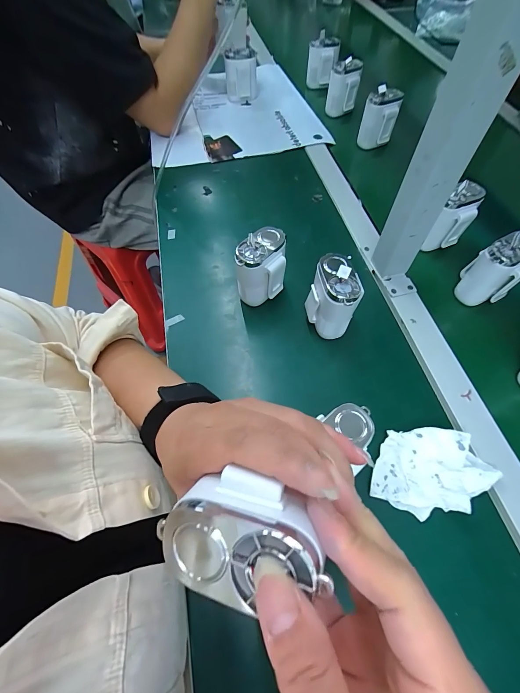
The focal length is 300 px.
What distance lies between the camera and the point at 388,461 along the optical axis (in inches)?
11.85

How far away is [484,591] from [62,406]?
368mm

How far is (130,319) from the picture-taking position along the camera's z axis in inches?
11.98

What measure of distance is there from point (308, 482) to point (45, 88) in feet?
2.589

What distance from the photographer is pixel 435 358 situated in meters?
0.364

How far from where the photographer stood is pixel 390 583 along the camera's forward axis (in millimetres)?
107

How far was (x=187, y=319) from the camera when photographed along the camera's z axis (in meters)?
0.403

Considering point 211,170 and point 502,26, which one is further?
point 211,170

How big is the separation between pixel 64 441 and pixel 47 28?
0.634m

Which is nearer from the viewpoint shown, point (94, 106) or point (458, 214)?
point (458, 214)

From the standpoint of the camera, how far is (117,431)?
0.207m

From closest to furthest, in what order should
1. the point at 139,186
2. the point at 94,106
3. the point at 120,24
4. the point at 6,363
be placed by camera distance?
the point at 6,363 → the point at 120,24 → the point at 94,106 → the point at 139,186

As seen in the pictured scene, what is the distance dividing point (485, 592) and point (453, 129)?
40.2cm

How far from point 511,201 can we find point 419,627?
39.96 inches

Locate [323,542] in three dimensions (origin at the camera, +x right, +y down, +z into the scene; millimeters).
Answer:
(25, 75, 117)

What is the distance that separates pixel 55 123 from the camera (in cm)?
59.7

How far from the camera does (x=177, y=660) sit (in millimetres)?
177

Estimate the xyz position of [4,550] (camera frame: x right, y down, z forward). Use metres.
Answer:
(-0.120, 0.096, 0.143)

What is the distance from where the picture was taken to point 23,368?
20.2 cm

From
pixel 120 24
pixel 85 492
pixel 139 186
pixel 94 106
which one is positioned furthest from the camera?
pixel 139 186

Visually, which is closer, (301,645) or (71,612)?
(301,645)

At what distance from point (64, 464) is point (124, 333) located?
16.8cm

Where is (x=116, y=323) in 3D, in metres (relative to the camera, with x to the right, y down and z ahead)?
(-0.138, -0.023, 0.292)
